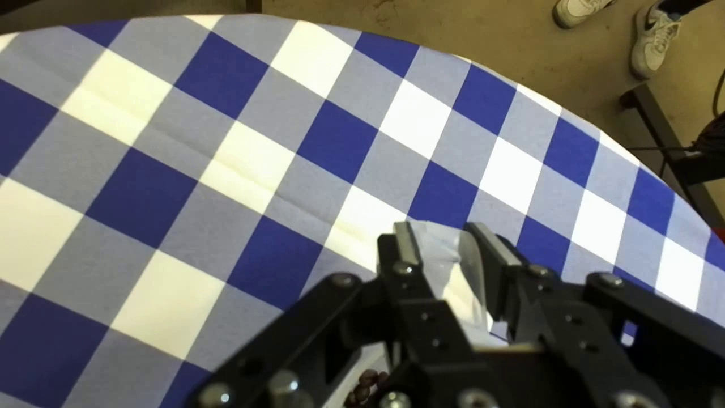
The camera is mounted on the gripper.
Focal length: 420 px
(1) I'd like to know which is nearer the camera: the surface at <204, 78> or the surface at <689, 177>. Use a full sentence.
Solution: Of the surface at <689, 177> and the surface at <204, 78>, the one nearer the lens is the surface at <204, 78>.
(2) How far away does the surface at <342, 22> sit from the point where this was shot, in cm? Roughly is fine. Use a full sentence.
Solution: The surface at <342, 22> is at a depth of 117 centimeters.
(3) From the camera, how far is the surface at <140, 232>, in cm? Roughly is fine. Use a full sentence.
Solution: The camera's distance to the surface at <140, 232> comes out to 23 centimeters.
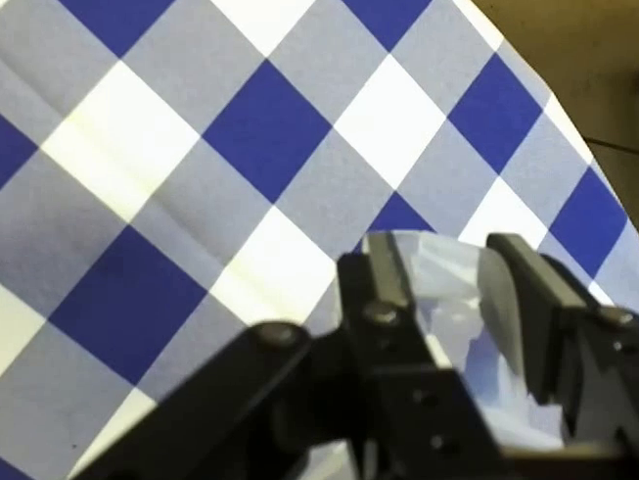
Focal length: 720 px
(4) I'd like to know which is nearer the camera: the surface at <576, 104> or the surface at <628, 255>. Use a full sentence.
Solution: Of the surface at <628, 255> and the surface at <576, 104>, the one nearer the lens is the surface at <628, 255>.
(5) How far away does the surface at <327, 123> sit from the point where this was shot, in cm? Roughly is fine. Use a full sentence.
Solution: The surface at <327, 123> is at a depth of 31 centimeters.
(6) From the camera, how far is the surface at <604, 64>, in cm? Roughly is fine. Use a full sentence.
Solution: The camera's distance to the surface at <604, 64> comes out to 143 centimeters.
